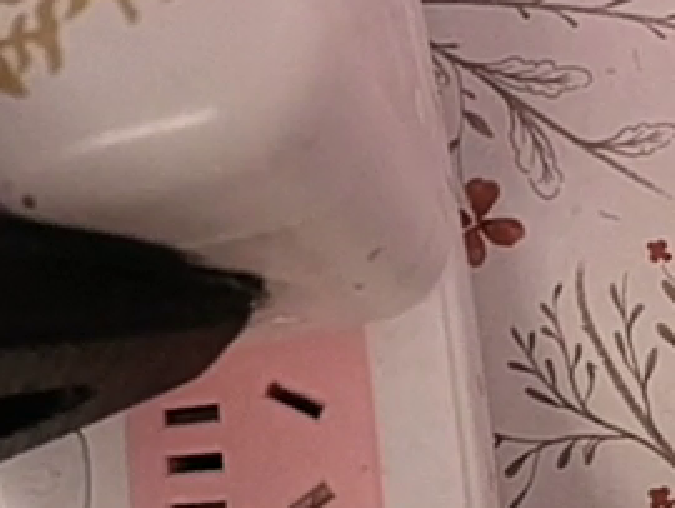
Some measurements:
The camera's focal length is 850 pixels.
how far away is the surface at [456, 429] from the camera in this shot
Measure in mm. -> 102
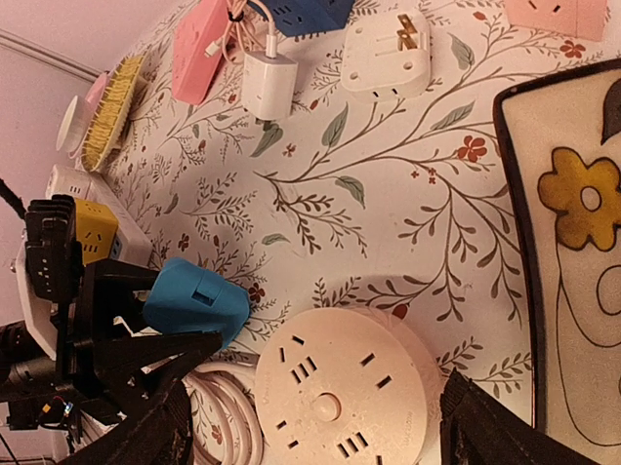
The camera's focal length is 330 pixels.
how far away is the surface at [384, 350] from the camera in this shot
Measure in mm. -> 135
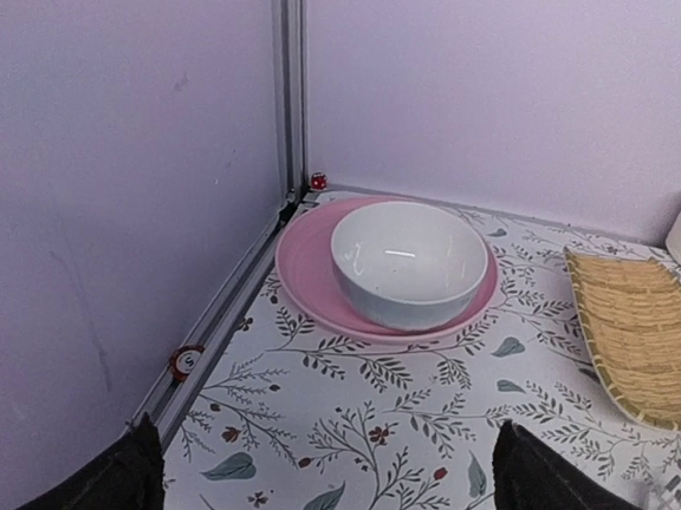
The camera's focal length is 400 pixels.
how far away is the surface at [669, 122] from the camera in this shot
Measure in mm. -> 357
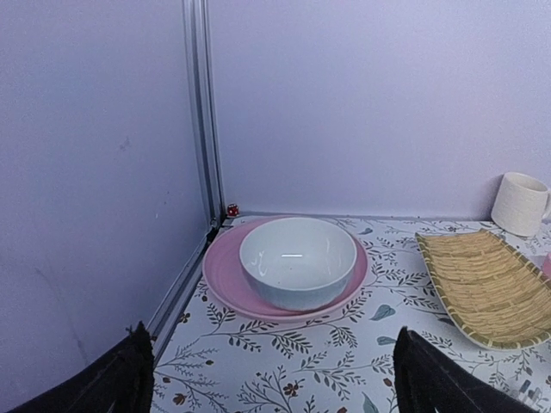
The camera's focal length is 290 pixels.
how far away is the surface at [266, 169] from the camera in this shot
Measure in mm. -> 504
